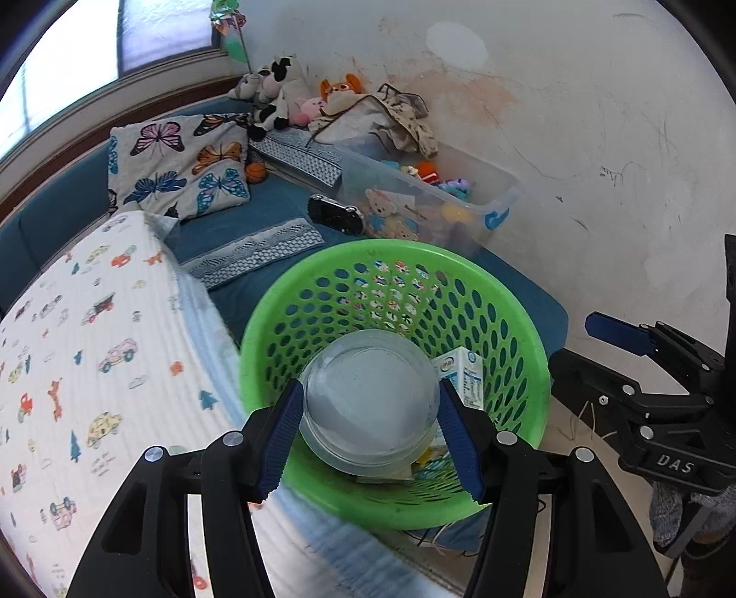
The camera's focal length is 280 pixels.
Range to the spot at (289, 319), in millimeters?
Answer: approx. 262 millimeters
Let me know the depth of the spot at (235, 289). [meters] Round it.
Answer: approx. 0.64 meters
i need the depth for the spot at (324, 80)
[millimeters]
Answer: approx. 778 millimeters
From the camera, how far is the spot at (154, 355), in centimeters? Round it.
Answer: approx. 20 centimeters
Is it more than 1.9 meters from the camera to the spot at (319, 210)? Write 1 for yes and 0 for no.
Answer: 0
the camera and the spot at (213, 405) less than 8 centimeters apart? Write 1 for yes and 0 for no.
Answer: 0
